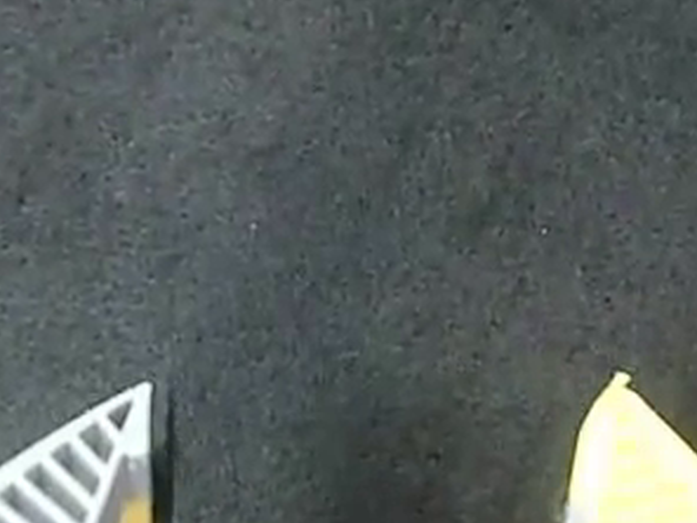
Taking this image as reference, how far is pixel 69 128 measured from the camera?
0.169 metres

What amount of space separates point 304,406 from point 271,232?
28mm

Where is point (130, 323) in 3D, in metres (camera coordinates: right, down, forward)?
(-0.034, 0.010, 0.165)

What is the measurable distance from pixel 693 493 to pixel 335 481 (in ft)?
0.187

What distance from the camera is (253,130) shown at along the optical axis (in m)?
0.171

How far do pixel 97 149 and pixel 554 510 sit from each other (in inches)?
3.51

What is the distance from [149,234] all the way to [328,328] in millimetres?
32

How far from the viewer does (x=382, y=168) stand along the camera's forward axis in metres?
0.171

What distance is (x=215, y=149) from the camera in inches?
6.69

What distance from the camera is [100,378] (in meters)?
0.163

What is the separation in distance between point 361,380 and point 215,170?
0.132 ft

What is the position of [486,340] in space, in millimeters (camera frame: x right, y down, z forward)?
(21, 12, 168)

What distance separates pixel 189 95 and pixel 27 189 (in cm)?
3.0

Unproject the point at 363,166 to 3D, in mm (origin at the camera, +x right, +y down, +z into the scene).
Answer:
(2, -15, 171)

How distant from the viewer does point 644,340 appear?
0.555 feet

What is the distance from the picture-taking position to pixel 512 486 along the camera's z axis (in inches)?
6.47

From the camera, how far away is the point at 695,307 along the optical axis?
0.170 meters

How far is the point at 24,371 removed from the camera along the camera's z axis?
0.534ft
